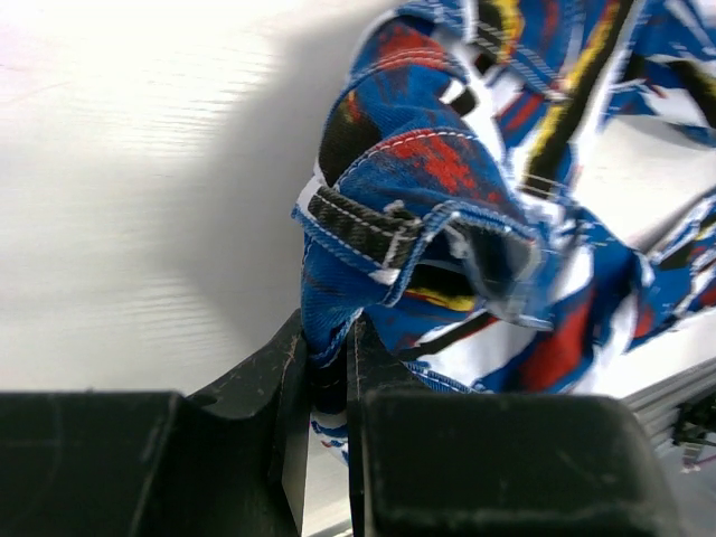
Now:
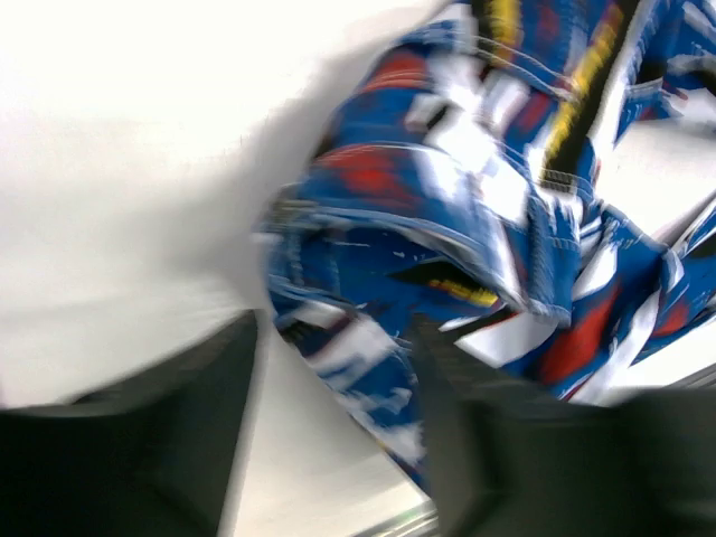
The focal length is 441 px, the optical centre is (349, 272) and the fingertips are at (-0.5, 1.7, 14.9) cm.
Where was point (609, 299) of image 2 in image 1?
[586, 303]
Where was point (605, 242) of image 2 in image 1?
[578, 244]
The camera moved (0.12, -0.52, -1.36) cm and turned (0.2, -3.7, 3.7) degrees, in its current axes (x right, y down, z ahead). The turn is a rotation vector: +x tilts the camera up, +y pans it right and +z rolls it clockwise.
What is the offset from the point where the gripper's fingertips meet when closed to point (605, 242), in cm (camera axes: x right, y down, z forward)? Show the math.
In image 1: (578, 244)
Lens distortion: too large to triangulate
Estimated depth ≈ 30.6 cm
Right of the camera ≈ 18.0 cm
Down from the camera ≈ -2.1 cm
From the fingertips = (right, down, depth) − fingertips = (18.0, -2.1, 30.6) − (-0.5, 1.7, 14.9) = (18.5, -3.8, 15.7) cm
Would closing now pinch that exact spot? no
